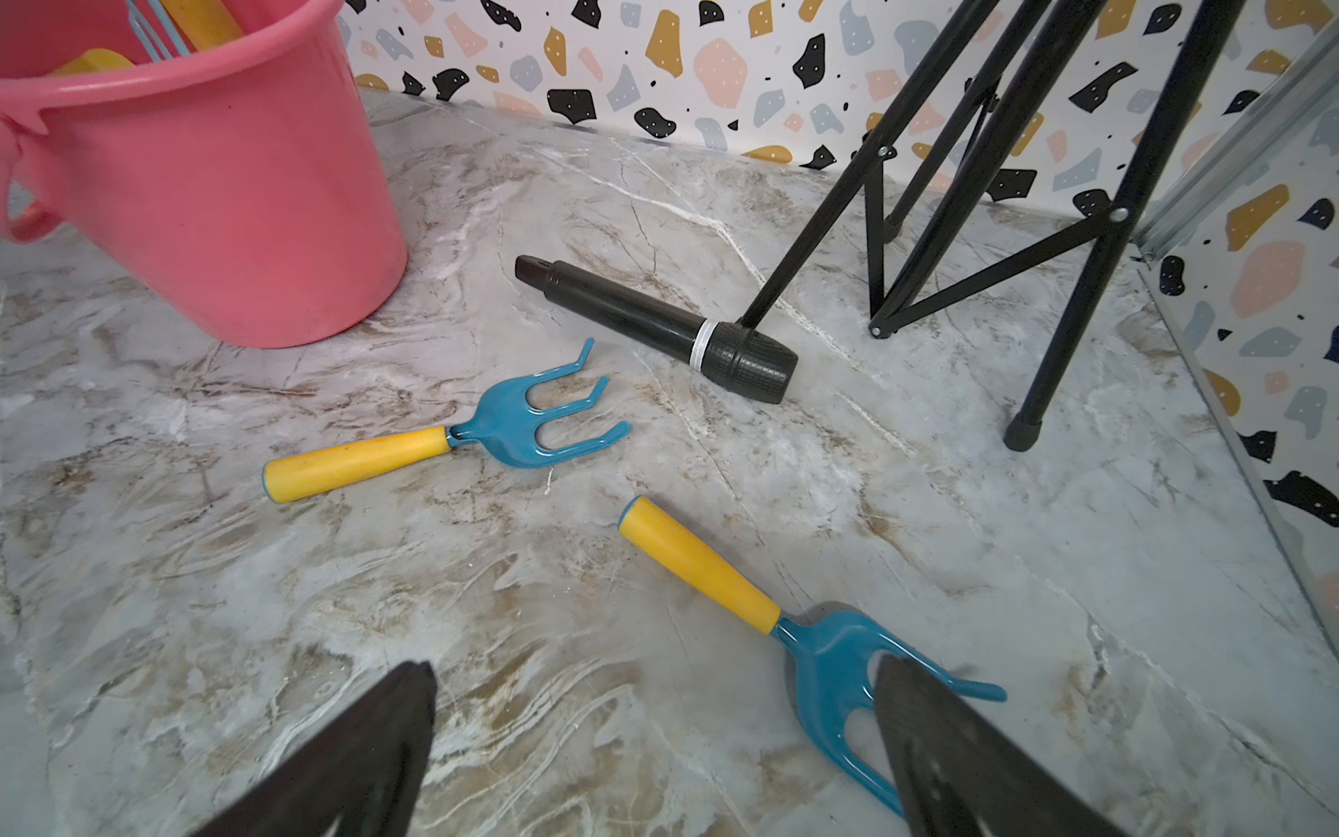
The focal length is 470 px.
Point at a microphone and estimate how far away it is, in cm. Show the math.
Pixel: (653, 326)
Edges: (514, 273), (790, 379)
Span in pixels = √((790 - 514)² + (379 - 273)²) = 296 px
Actual span ≈ 23.4 cm
Depth = focal length × actual span / span in pixels = 470 × 23.4 / 296 = 37.2 cm
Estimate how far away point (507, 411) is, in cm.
32.3
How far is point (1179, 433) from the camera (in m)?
0.360
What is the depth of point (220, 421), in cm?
31.5
